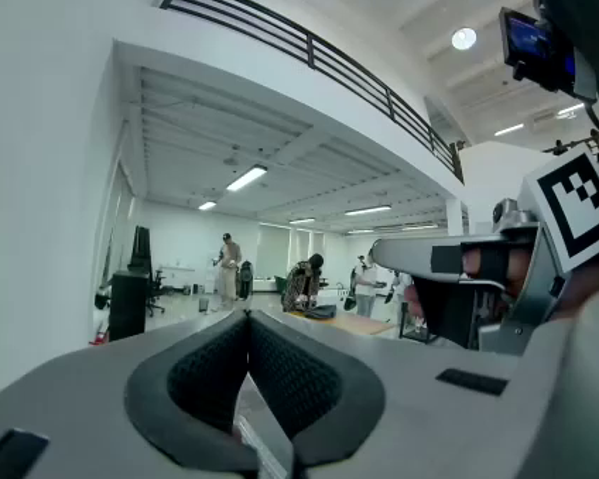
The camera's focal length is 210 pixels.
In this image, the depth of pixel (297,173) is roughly 355 centimeters.
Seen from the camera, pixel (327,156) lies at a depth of 291 centimeters.
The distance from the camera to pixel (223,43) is 107 centimeters.
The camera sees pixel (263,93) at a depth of 136 centimeters.
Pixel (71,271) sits 92 centimeters from the camera.
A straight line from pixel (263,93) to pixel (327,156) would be 167 centimeters long.
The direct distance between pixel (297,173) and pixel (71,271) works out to 332 centimeters.
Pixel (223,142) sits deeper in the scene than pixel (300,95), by 99 centimeters.
